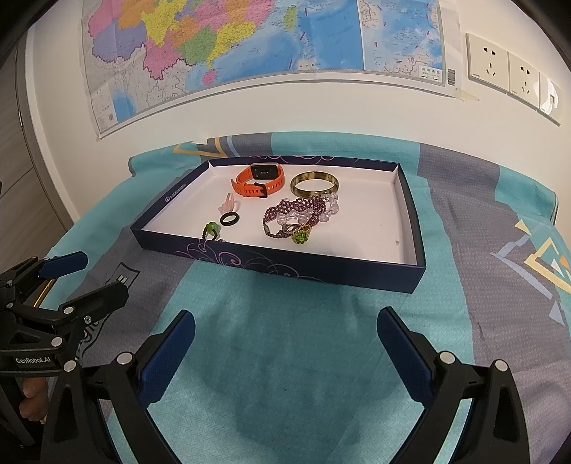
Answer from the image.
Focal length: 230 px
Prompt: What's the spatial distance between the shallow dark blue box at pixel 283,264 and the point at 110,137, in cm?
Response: 71.7

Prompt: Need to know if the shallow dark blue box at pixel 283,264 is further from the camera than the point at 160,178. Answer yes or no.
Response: No

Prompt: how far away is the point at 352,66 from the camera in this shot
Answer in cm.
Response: 27.0

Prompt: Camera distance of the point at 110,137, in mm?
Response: 497

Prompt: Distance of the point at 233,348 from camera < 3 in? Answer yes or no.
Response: No

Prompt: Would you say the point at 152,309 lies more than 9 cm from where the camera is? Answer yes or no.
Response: Yes

